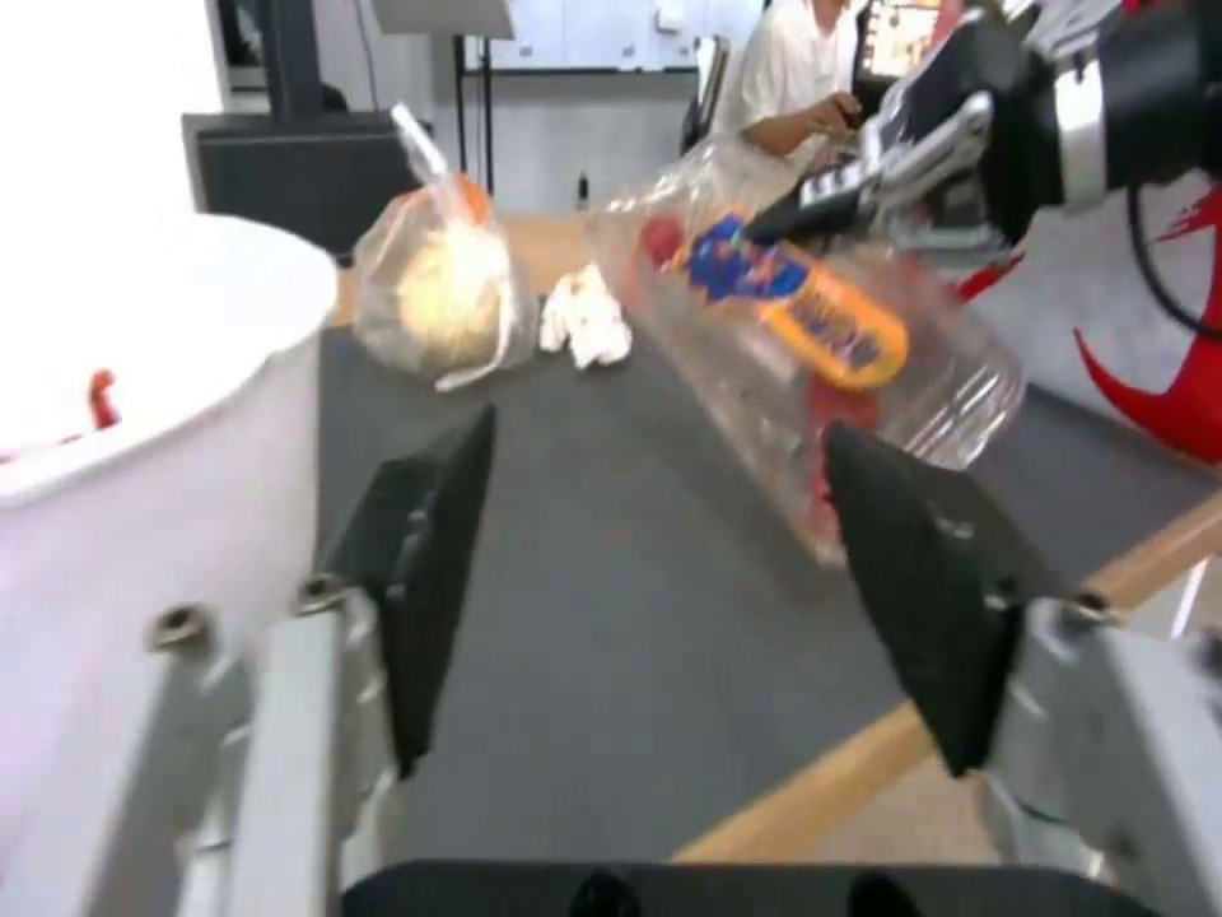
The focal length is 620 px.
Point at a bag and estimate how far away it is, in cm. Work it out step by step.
Pixel: (447, 313)
Edges: (358, 282), (494, 217)
Apparent size = √((494 − 358)² + (282 − 217)²) = 151 px
True size ≈ 8.6 cm
Depth = focal length × true size / apparent size = 620 × 8.6 / 151 = 35.3 cm
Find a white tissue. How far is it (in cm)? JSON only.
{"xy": [583, 316], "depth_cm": 44.7}
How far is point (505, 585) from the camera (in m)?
0.25
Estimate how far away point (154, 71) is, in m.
0.58
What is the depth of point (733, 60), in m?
2.24
